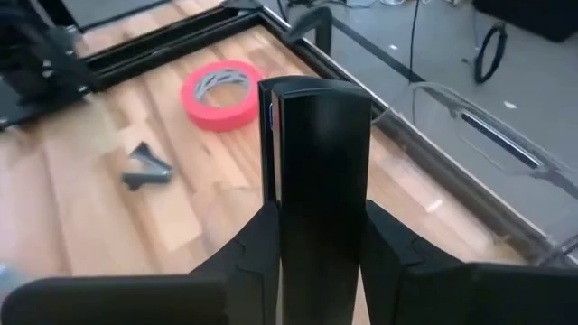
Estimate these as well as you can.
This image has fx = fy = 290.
Operator: So how far away from us is the black stapler at pixel (x=318, y=171) in this picture in cm? Number only.
Robot: 8.9
Operator: So how far away from us is the point at (x=237, y=49) in this picture in cm? Number only.
Robot: 50.0
Operator: So how far away from us is the point at (x=460, y=219) in this picture in cm? Number only.
Robot: 31.3
Operator: So how far away from us is the point at (x=412, y=158) in this picture in cm? Number only.
Robot: 35.4
Operator: So how far away from us is the point at (x=429, y=164) in this picture in cm? Number only.
Robot: 33.9
Operator: So how far away from us is the point at (x=295, y=134) in this picture in cm? Number only.
Robot: 8.6
